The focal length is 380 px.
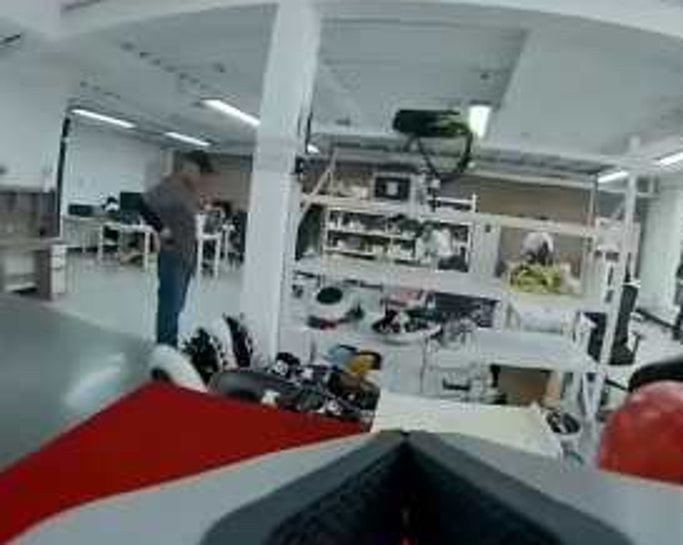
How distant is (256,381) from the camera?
1.977m

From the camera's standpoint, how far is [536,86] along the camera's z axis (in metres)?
3.133

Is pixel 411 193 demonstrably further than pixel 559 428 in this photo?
Yes

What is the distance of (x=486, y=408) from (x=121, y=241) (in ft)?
23.086

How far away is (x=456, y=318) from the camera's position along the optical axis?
88.96 inches

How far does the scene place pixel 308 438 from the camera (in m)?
0.571

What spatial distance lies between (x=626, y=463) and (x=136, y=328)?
12.656 ft

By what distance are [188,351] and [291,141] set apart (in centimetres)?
131.7

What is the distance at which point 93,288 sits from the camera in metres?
4.439

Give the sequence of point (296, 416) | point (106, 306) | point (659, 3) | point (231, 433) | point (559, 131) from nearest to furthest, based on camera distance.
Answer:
point (231, 433), point (296, 416), point (659, 3), point (106, 306), point (559, 131)

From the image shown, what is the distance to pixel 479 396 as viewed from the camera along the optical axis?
2.007m

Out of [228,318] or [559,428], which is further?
[228,318]

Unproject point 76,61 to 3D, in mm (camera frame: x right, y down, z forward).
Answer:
(-3258, -2429, 3741)

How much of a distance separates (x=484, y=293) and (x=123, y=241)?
20.547 feet

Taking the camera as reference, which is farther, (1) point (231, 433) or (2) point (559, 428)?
(2) point (559, 428)

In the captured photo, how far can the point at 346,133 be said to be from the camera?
2193mm

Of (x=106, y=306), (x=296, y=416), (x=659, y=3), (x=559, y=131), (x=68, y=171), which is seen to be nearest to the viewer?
(x=296, y=416)

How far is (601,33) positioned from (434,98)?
103.99 inches

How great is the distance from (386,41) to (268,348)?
2689 mm

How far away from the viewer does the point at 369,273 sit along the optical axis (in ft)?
7.427

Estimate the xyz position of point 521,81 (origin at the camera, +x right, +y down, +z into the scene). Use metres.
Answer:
(1.685, -1.838, 3.059)

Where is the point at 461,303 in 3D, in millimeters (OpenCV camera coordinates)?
(997, 271, 3038)

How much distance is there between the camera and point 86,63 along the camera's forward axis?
3822 millimetres
